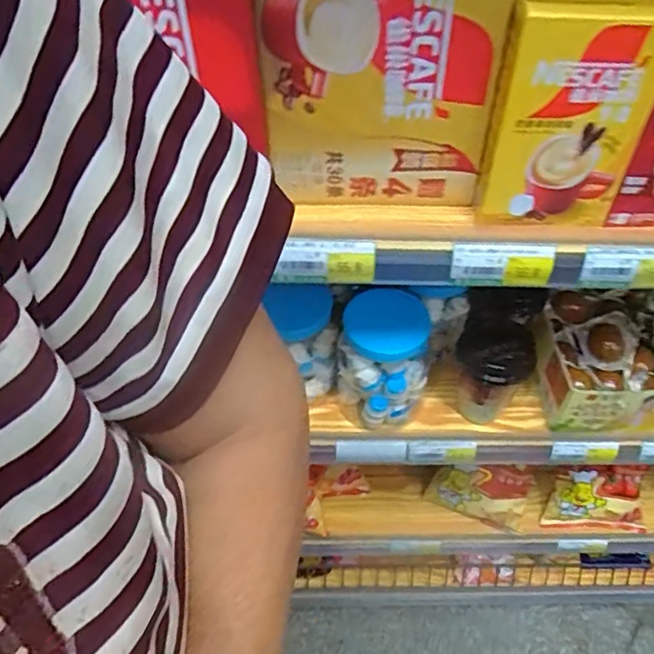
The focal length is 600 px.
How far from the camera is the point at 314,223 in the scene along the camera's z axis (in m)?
0.473

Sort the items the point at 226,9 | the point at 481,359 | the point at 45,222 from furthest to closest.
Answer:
the point at 481,359, the point at 226,9, the point at 45,222

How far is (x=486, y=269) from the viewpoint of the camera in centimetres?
46.9

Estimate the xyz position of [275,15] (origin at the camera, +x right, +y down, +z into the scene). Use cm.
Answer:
(-3.0, -19.1, 38.7)

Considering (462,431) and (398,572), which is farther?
(398,572)

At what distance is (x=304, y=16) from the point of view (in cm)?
38.5

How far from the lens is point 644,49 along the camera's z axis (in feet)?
1.187

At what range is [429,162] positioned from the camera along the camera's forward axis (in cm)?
45.4

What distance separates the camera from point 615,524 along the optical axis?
90.4cm

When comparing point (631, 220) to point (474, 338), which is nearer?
point (631, 220)

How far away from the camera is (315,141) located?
44.5 cm

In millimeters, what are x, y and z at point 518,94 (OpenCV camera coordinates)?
(125, -150, 389)

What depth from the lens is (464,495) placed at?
0.898 metres

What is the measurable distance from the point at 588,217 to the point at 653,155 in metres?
0.062

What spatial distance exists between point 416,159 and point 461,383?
0.947ft

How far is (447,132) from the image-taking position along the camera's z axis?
43.4cm

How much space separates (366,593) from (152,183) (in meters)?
1.079

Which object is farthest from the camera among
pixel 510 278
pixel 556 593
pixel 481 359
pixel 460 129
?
pixel 556 593

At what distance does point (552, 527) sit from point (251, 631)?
2.561 feet

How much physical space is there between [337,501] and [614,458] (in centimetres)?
43.1

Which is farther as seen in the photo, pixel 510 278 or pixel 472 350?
pixel 472 350

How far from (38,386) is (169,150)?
0.090 metres

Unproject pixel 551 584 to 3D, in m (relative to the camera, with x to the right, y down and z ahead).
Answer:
(0.438, 0.501, 1.117)
